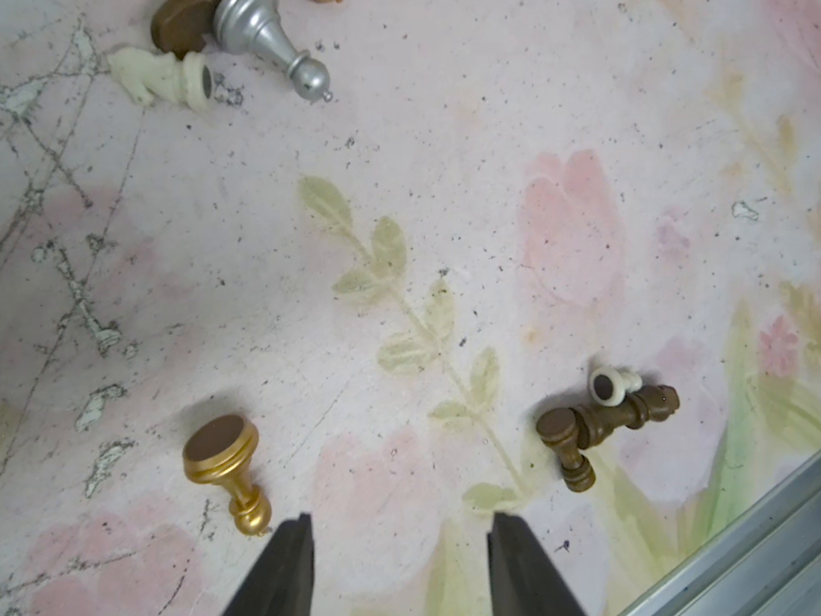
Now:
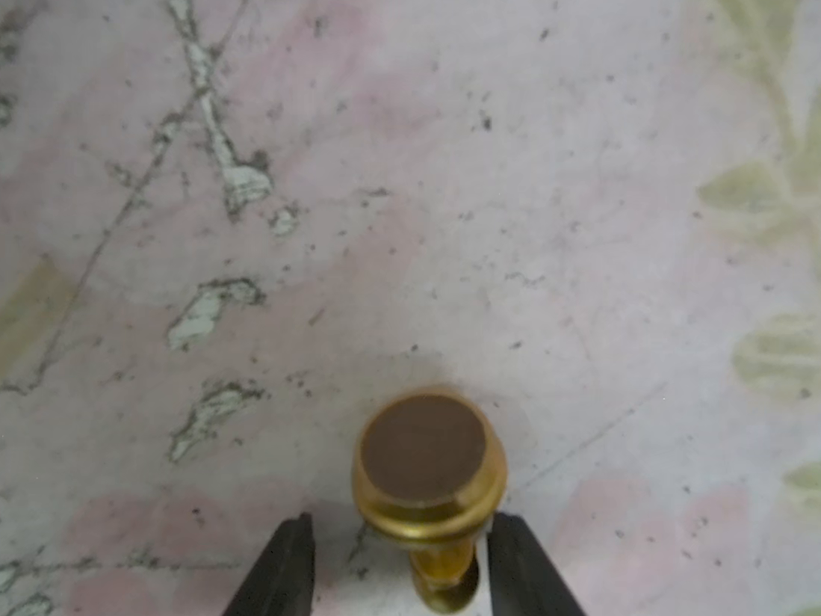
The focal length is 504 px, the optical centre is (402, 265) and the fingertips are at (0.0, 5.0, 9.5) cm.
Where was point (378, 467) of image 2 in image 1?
[191, 454]
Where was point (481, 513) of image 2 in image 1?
[247, 460]
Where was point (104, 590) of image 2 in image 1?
[53, 593]
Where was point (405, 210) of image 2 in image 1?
[191, 330]
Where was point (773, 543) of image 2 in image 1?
[437, 453]
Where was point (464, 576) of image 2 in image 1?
[259, 508]
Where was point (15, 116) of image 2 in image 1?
out of view
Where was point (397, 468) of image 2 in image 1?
[206, 453]
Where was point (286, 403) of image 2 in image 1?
[147, 445]
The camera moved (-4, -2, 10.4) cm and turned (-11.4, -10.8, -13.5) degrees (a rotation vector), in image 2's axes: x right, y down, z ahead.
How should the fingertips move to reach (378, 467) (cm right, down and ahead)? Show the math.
Match in image 1: (191, 454)
Lens distortion: small
With the camera's turn undone = (191, 454) rotated by (11.4, 10.8, 13.5) degrees = (279, 301)
Disparity in y = 301 - 467 = -166 px
Pixels from centre = 301 - 265 = 36 px
Depth = (focal length * move down - pixels from centre * move ahead) / disparity = (504 * (-2) - 36 * 10.4) / (-166) = (-1008 - 374.4) / (-166) = -1382.4 / (-166) = 8.3 cm
Right of the camera ~ -0.4 cm
Down from the camera ~ 3.1 cm
From the fingertips = (right, down, depth) - fingertips = (-0.4, 3.1, 8.3) - (0.0, 5.0, 9.5) = (-0.4, -1.9, -1.2) cm
Between the fingers? no
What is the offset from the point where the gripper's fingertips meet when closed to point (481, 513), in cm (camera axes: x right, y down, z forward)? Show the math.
Match in image 1: (247, 460)
Lens distortion: small
With the camera's turn undone = (247, 460) rotated by (11.4, 10.8, 13.5) degrees = (325, 320)
Disparity in y = 320 - 513 = -193 px
Pixels from centre = 320 - 265 = 55 px
Depth = (focal length * move down - pixels from centre * move ahead) / disparity = (504 * (-2) - 55 * 10.4) / (-193) = (-1008 - 572) / (-193) = -1580 / (-193) = 8.2 cm
Right of the camera ~ 1.3 cm
Down from the camera ~ 3.8 cm
From the fingertips = (right, down, depth) - fingertips = (1.3, 3.8, 8.2) - (0.0, 5.0, 9.5) = (1.3, -1.2, -1.3) cm
Between the fingers? maybe
